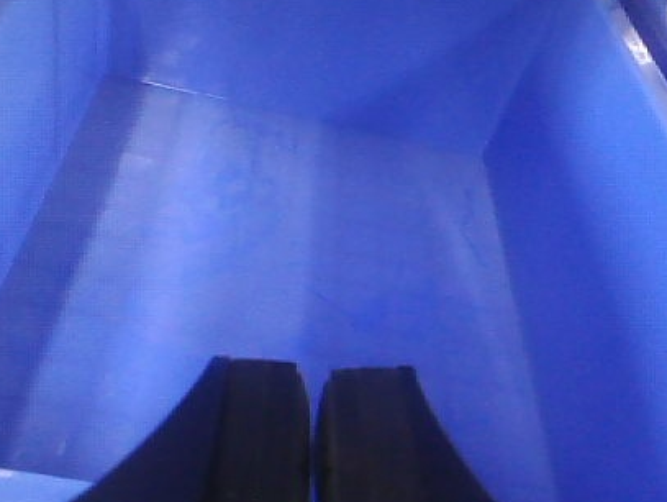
<question>Please give distance of the surface at [410, 153] from the surface at [69, 230].</question>
<answer>27.9 centimeters</answer>
<question>between the surface at [246, 135] and the surface at [276, 438] which is further from camera</question>
<answer>The surface at [246, 135]</answer>
<question>How far is the surface at [276, 438] away from the surface at [143, 305]?</question>
<answer>37.4 centimeters</answer>
<question>Which is closer to where the photo was taken from, the surface at [382, 100] or the surface at [143, 305]?</question>
<answer>The surface at [143, 305]</answer>
<question>Looking at this photo, is the surface at [410, 153] farther from the camera than the surface at [208, 447]? Write 1 for yes and 0 for no.</question>
<answer>1</answer>
<question>Can you tell how far the surface at [69, 230] is from the camera?</question>
<answer>48.1 centimeters</answer>
<question>Checking: how far is the surface at [208, 447] from the surface at [246, 135]?</question>
<answer>52.5 centimeters</answer>
